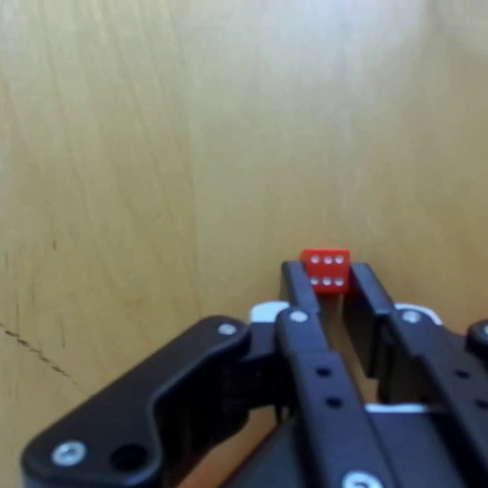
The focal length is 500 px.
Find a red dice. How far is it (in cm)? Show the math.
Location: (327, 271)
Opposite edges: (324, 249), (324, 294)
Size in the image = 294 - 249 = 45 px
Actual size ~ 1.6 cm
Distance = focal length * actual size / size in the image = 500 * 1.6 / 45 = 17.8 cm
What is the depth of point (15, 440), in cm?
17.9
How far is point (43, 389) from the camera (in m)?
0.180
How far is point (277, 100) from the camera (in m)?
0.190
